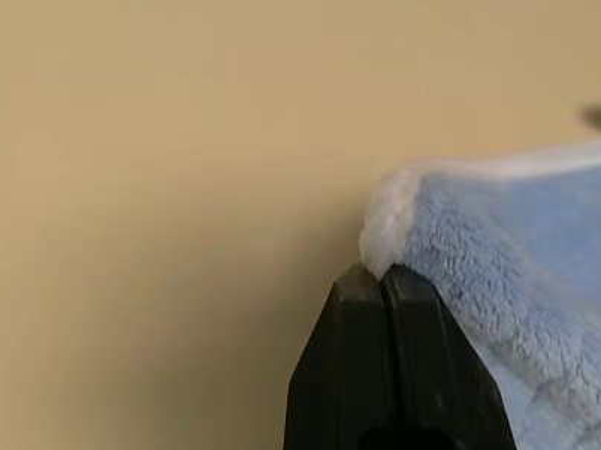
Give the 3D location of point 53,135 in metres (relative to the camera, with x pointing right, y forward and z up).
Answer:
(-0.086, 0.207, 0.031)

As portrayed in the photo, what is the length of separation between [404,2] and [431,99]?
0.053 meters

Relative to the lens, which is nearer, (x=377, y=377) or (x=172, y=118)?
(x=377, y=377)

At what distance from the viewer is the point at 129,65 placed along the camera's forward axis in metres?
0.224

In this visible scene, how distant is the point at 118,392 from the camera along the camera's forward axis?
0.560 ft

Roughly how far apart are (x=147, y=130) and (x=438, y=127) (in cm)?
10.9

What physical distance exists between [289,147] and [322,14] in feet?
0.227

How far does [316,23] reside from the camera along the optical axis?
0.796 feet

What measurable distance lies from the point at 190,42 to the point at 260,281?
0.104m

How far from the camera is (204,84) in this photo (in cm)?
22.3

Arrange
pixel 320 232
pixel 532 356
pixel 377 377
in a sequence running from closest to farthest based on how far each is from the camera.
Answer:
1. pixel 377 377
2. pixel 532 356
3. pixel 320 232

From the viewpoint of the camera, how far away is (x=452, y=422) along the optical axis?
74mm

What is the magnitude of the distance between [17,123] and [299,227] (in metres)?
0.106

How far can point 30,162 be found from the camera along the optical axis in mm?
201

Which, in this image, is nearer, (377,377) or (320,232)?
(377,377)

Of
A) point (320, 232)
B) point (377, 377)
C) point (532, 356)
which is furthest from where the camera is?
point (320, 232)

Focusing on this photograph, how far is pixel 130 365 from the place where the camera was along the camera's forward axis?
0.174 meters

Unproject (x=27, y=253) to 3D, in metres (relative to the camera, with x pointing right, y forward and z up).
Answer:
(-0.085, 0.187, -0.009)

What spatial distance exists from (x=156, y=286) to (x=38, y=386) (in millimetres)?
43

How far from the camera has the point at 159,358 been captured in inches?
6.93

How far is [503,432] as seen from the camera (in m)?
0.074

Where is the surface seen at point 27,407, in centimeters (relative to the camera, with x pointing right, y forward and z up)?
(-7.6, 16.7, -5.1)

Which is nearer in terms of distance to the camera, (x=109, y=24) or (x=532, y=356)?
(x=532, y=356)
